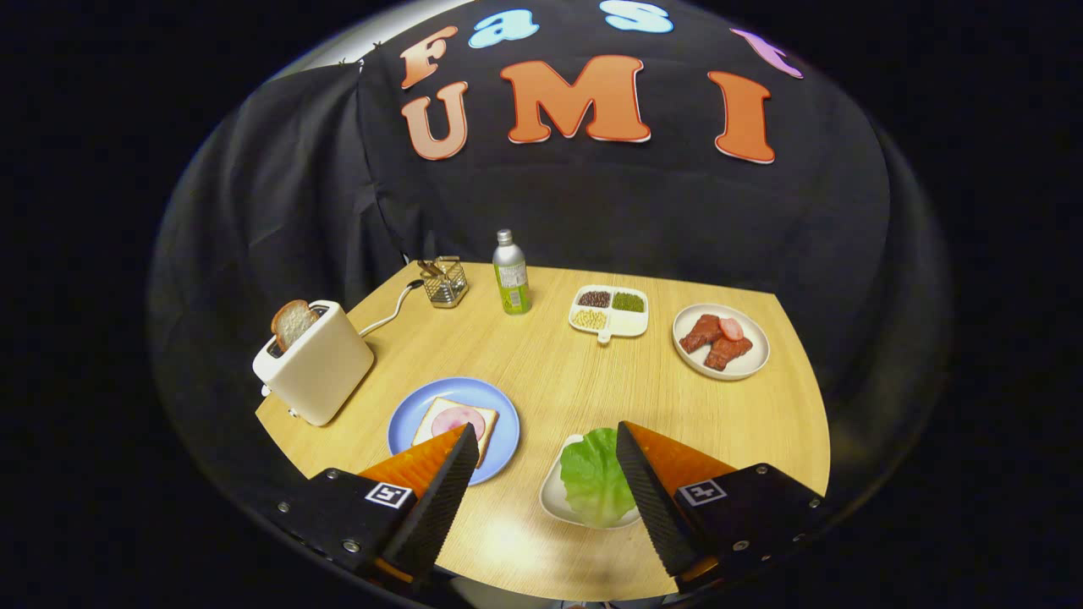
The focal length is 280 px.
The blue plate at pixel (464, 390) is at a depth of 41.5cm.
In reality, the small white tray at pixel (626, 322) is 16.1cm wide.
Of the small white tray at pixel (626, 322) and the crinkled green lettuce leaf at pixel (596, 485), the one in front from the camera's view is the crinkled green lettuce leaf.
